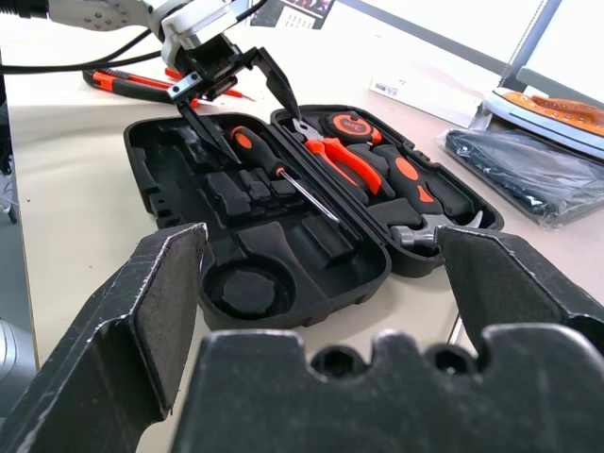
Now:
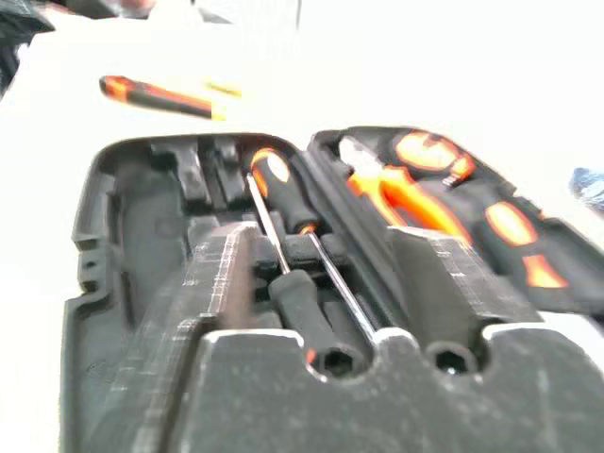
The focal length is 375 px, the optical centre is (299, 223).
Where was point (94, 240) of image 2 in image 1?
[156, 187]
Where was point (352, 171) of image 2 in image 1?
[306, 138]
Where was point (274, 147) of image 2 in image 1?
[246, 124]
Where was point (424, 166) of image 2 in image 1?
[352, 134]
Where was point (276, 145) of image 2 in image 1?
[248, 123]
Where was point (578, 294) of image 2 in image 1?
[445, 205]
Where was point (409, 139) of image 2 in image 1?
[339, 116]
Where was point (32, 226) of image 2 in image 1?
[88, 187]
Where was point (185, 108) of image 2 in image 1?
[164, 95]
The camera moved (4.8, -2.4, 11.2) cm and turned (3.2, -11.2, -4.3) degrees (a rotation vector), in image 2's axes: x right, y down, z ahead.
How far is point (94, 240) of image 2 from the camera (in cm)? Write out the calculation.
Same point in image 1: (156, 187)
Lens distortion: small
Corrected for the turn = (156, 187) rotated by (-3.2, 11.2, 4.3) degrees = (238, 202)
Parallax in x = 238 − 94 = 144 px
Pixels from centre = 238 − 299 = -61 px
Depth = (focal length × move right − pixels from centre × move ahead) / parallax = (375 × 4.8 − (-61) × 11.2) / 144 = (1800 − (-683.2)) / 144 = 2483.2 / 144 = 17.2 cm
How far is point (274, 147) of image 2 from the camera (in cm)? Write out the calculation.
Same point in image 1: (246, 124)
Lens distortion: small
Corrected for the turn = (246, 124) rotated by (-3.2, 11.2, 4.3) degrees = (326, 146)
Parallax in x = 326 − 274 = 52 px
Pixels from centre = 326 − 299 = 27 px
Depth = (focal length × move right − pixels from centre × move ahead) / parallax = (375 × 4.8 − 27 × 11.2) / 52 = (1800 − 302.4) / 52 = 1497.6 / 52 = 28.8 cm
